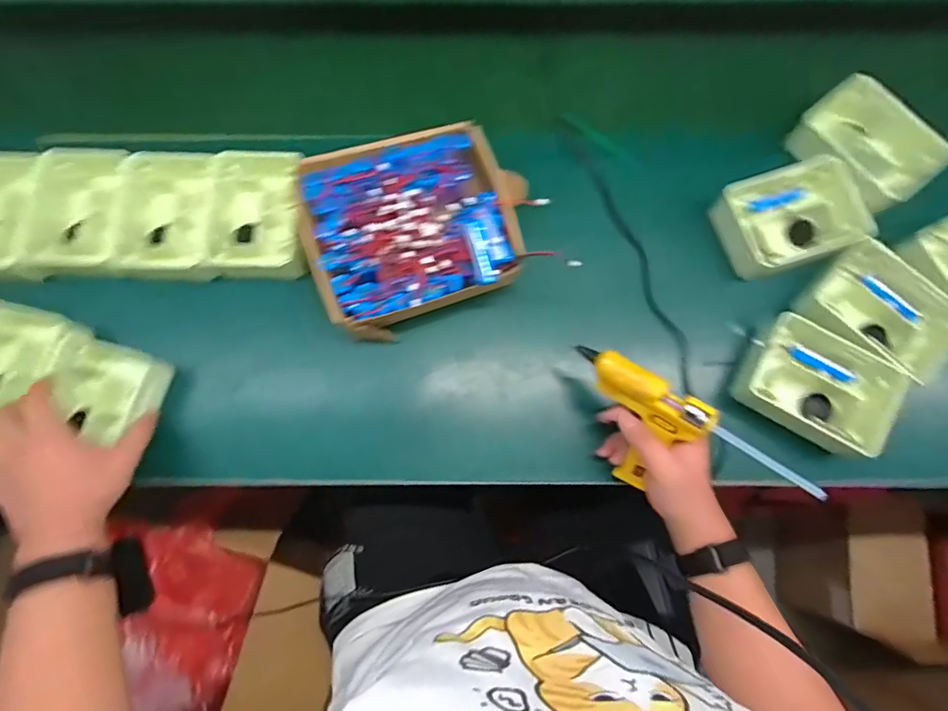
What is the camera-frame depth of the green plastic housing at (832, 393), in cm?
55.2
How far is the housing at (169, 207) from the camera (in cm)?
59.5
